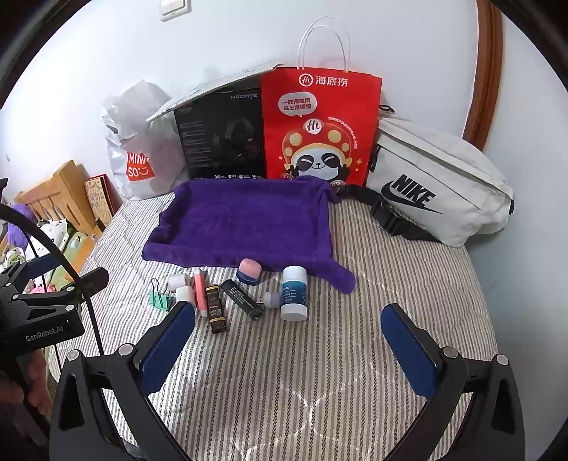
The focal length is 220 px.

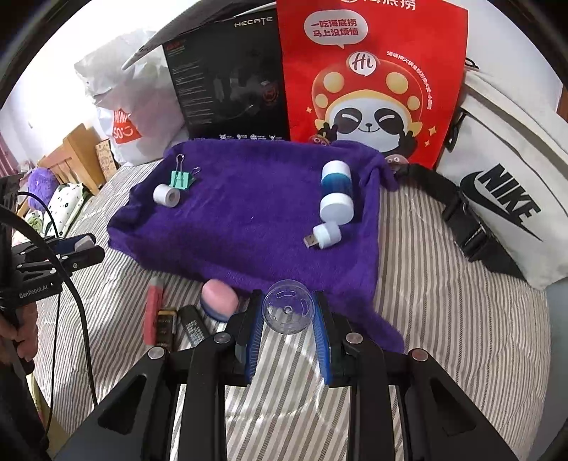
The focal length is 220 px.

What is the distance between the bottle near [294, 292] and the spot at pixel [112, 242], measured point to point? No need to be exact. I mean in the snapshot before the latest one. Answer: 18 inches
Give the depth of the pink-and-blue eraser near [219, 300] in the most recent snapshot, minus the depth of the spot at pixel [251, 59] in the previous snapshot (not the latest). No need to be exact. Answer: -8 inches
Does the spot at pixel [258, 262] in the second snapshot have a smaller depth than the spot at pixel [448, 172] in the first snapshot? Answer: Yes
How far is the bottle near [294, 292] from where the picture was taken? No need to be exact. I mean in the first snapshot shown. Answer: 11 inches
